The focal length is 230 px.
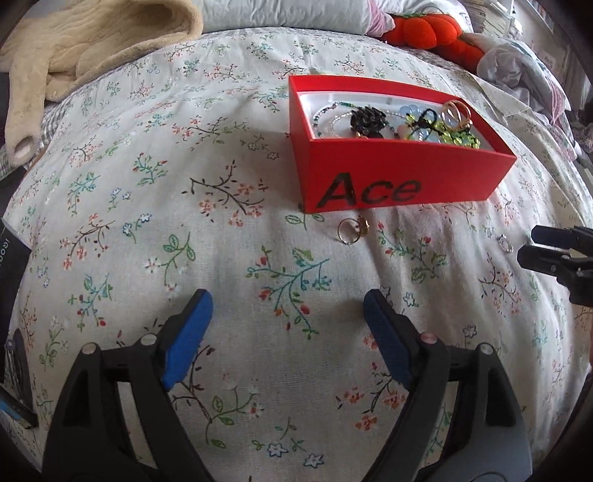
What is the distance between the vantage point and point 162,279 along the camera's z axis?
4.55 inches

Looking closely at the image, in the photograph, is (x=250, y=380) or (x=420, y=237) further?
(x=420, y=237)

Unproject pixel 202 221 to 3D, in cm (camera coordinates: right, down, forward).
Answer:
(-5.1, -0.7, 13.3)

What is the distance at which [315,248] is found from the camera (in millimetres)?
130

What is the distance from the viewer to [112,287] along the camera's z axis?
0.107 metres

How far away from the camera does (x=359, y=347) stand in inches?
3.96

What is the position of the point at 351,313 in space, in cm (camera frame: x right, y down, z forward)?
(3.4, 4.2, 11.2)

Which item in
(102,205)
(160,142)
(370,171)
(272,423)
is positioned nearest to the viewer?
(272,423)

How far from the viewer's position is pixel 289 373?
9.2cm

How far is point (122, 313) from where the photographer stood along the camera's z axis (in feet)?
0.329

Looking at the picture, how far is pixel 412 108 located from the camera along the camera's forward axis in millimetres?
146

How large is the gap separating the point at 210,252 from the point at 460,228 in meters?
0.173

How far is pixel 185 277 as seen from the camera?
0.118 metres

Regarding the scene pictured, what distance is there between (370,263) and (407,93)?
154mm

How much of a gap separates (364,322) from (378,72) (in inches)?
16.34

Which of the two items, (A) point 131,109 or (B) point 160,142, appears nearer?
(B) point 160,142

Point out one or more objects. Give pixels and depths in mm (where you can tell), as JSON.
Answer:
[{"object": "red box", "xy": [400, 178], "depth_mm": 122}, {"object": "beige fleece garment", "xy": [85, 48]}, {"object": "gold ring", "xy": [352, 230]}]

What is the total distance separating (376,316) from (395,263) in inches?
1.83
